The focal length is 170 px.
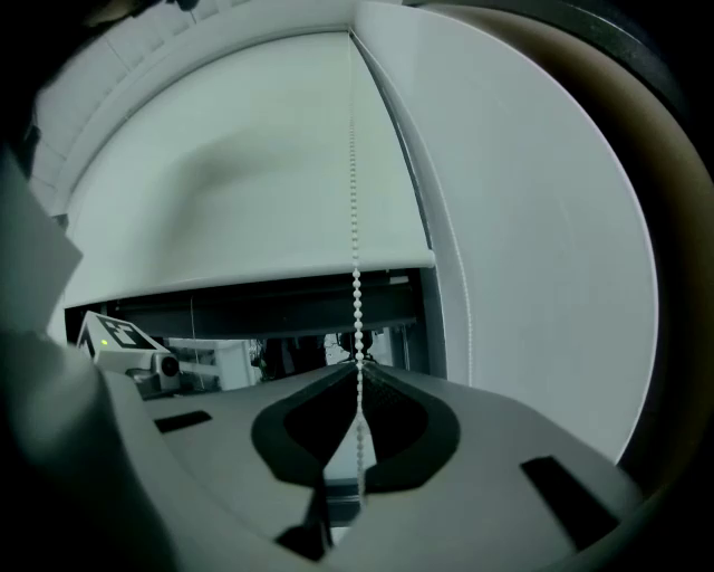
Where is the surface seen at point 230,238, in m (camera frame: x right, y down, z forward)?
(-0.174, -0.060, 0.195)

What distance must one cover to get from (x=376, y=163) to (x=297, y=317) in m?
0.28

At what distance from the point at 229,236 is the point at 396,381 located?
0.26 meters

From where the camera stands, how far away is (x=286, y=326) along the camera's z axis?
27.9cm

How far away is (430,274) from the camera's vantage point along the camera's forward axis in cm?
24.9

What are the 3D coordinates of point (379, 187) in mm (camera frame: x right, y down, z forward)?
(30, -131, 213)

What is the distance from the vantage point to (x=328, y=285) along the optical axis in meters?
0.27

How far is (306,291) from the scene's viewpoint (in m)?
0.27

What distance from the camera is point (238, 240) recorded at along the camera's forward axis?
0.20 m

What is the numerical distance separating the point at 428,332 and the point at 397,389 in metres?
0.21

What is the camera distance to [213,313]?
26.7 cm

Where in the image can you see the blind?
[245, 168]

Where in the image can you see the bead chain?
(358,316)

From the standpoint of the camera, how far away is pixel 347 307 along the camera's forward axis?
28.4cm

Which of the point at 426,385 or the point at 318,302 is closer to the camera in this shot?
the point at 426,385

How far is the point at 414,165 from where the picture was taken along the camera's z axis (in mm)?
271

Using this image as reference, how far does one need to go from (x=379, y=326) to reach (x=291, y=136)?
0.36 m

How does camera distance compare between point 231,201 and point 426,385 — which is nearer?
point 426,385
